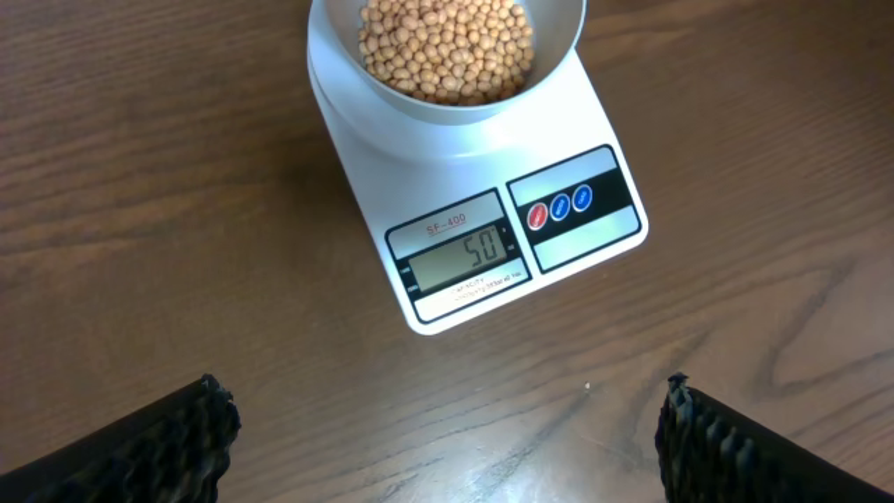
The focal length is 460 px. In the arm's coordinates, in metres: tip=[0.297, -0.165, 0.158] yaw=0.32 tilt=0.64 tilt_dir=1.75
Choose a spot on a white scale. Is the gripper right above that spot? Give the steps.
White scale: at (489, 224)
Going straight down, the gripper lands at: (419, 361)
Offset right in the image ≈ 0.037 m
Offset up in the image ≈ 0.076 m
Image right, in the arm's axes = (cos(yaw), sin(yaw)) = (cos(0.32), sin(0.32)) = (0.949, 0.315)
Image up, in the arm's axes = (-sin(yaw), cos(yaw)) = (-0.315, 0.949)
Move = offset right × image right + offset up × image up = 0.037 × (0.949, 0.315) + 0.076 × (-0.315, 0.949) = (0.011, 0.084) m
Goal = tip + move = (0.297, -0.165) + (0.011, 0.084) = (0.308, -0.081) m
Distance to move = √(0.011² + 0.084²) = 0.085 m
Lined up (within 0.02 m)? 0.085 ≥ 0.02, so no
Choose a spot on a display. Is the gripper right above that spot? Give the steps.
Display: at (472, 252)
Going straight down, the gripper lands at: (419, 361)
Offset right in the image ≈ 0.027 m
Offset up in the image ≈ 0.060 m
Image right, in the arm's axes = (cos(yaw), sin(yaw)) = (cos(0.32), sin(0.32)) = (0.949, 0.315)
Image up, in the arm's axes = (-sin(yaw), cos(yaw)) = (-0.315, 0.949)
Move = offset right × image right + offset up × image up = 0.027 × (0.949, 0.315) + 0.060 × (-0.315, 0.949) = (0.007, 0.065) m
Goal = tip + move = (0.297, -0.165) + (0.007, 0.065) = (0.304, -0.100) m
Distance to move = √(0.007² + 0.065²) = 0.065 m
Lined up (within 0.02 m)? 0.065 ≥ 0.02, so no
